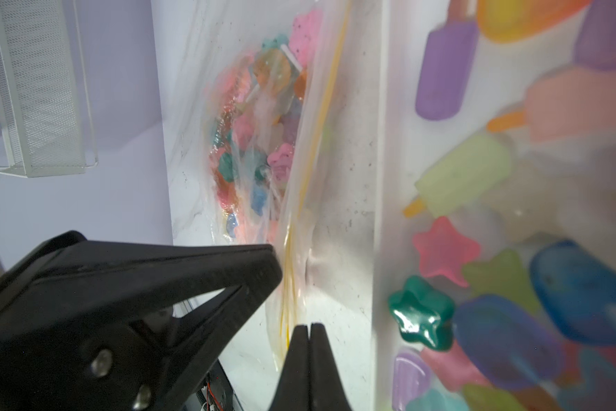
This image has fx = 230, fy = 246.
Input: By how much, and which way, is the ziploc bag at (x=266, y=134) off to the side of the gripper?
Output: 3 cm to the left
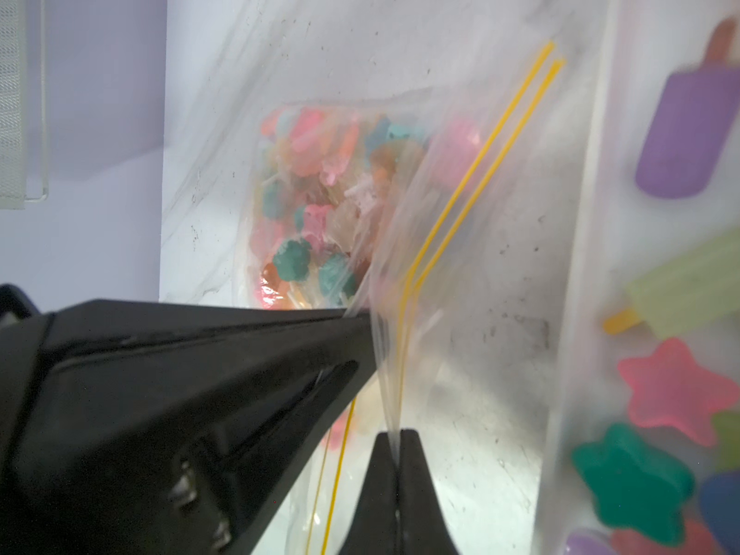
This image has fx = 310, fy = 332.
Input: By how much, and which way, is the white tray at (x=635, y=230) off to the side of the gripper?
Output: 6 cm to the right
